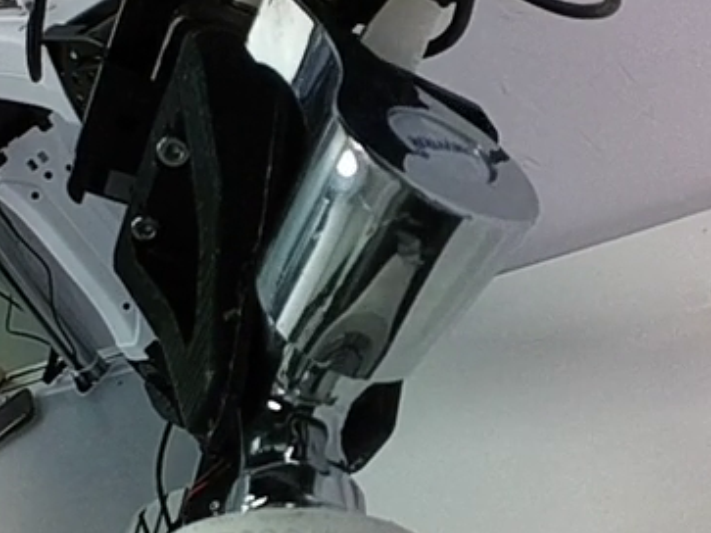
From this vantage point, how far off is the spot at pixel (x=666, y=28)?
A: 0.56 m
B: 0.97 m
C: 1.67 m
D: 0.32 m
A: 0.56 m
From this vantage point, how far off is the spot at pixel (x=136, y=279)?
A: 0.27 m
B: 0.15 m
B: 0.15 m
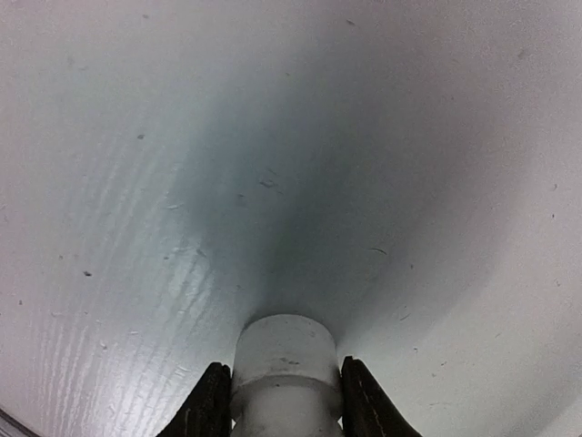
From this vantage point, how far off is the spot at pixel (x=242, y=18)?
A: 0.08 m
B: 0.11 m
C: 0.17 m
D: 0.25 m
A: 0.08 m
From this vantage point, how far off is the spot at pixel (x=269, y=368)?
A: 0.17 m
B: 0.36 m
C: 0.08 m
C: 0.08 m
